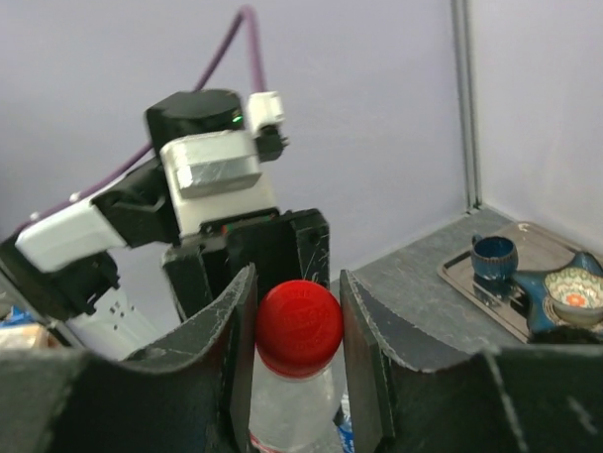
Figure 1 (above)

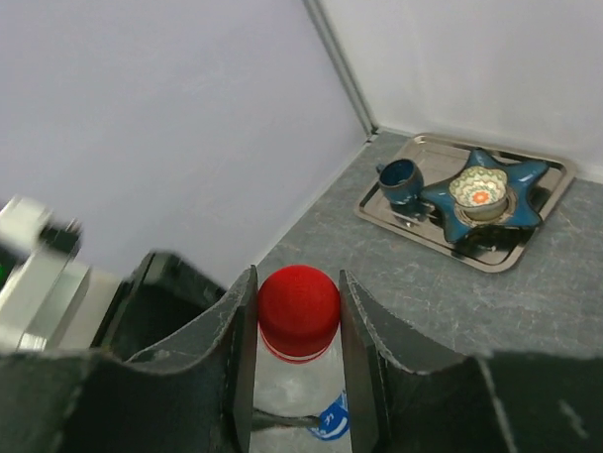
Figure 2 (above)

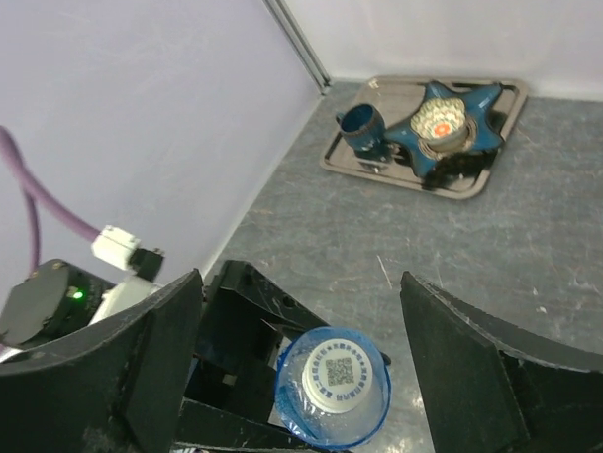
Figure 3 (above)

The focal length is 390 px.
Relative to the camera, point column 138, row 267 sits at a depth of 19.7 centimeters.
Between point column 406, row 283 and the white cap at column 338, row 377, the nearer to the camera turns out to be point column 406, row 283.
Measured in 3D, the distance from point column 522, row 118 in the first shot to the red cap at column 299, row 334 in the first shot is 83.8 centimeters.
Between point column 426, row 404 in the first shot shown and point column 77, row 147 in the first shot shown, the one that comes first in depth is point column 426, row 404 in the first shot shown.
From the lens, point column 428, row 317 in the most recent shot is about 11.3 centimeters away.
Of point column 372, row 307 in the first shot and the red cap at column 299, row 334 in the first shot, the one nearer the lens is point column 372, row 307 in the first shot.
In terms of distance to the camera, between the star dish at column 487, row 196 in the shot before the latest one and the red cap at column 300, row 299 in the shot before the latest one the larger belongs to the star dish.
